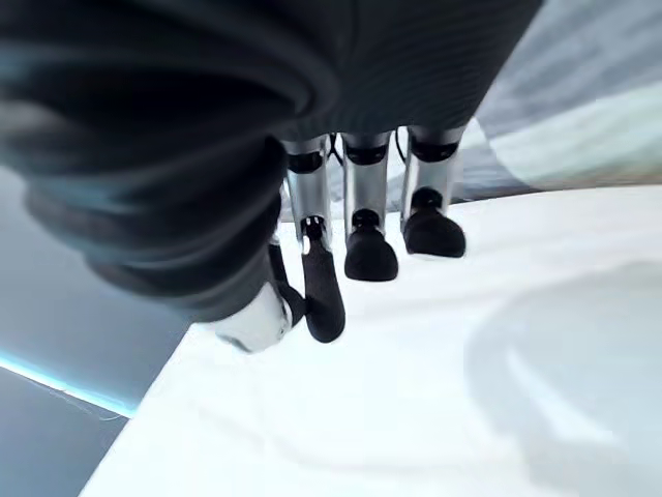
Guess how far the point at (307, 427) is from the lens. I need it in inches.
15.2 inches
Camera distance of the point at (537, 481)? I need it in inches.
9.8 inches
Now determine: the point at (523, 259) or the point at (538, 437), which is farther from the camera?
the point at (523, 259)
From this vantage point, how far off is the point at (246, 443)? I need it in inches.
16.5 inches
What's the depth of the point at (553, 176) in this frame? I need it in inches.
16.0 inches
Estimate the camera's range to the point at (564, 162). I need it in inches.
15.2 inches
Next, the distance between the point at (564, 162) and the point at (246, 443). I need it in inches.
20.4 inches
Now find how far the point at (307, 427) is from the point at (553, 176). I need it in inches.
16.9 inches
